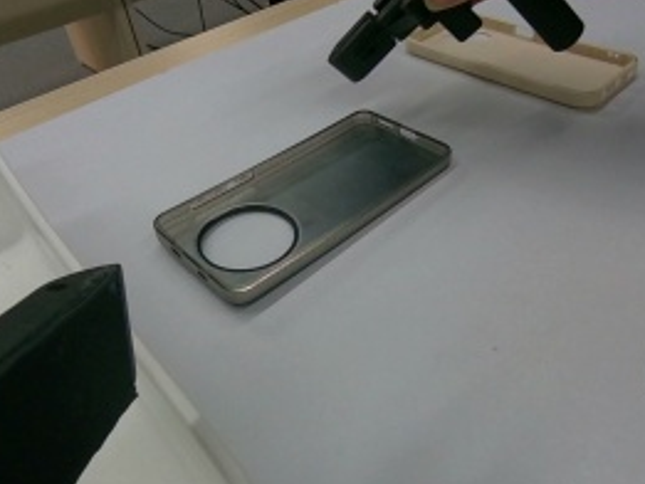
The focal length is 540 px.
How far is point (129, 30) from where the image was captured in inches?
66.50

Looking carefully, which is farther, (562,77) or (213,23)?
(213,23)

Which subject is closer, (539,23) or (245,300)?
(245,300)

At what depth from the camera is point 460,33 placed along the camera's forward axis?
0.316m

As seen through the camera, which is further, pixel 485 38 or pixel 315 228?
pixel 485 38

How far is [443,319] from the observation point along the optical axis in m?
0.238

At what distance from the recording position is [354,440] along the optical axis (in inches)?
7.87

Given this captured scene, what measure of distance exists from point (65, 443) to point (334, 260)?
0.666ft

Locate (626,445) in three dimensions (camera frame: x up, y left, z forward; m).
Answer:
(-0.074, -0.110, 0.188)

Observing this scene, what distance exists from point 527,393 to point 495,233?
9.5cm

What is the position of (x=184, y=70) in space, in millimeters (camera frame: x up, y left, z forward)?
(145, 116, 457)

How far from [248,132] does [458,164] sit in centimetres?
14.4

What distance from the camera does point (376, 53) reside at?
1.087ft

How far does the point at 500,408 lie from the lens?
204mm

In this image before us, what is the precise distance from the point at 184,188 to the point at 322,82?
153mm

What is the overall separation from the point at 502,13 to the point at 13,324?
1.691 ft

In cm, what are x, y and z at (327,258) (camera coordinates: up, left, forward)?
(-0.8, -0.3, 27.3)

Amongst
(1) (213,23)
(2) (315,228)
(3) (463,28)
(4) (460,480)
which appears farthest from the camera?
(1) (213,23)

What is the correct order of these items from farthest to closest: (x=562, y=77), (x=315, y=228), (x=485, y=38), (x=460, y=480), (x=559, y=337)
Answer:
1. (x=485, y=38)
2. (x=562, y=77)
3. (x=315, y=228)
4. (x=559, y=337)
5. (x=460, y=480)

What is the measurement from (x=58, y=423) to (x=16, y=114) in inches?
18.64

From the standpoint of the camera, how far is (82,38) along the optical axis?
197.5cm

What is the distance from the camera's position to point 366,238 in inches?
11.10

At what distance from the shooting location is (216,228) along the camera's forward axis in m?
0.298
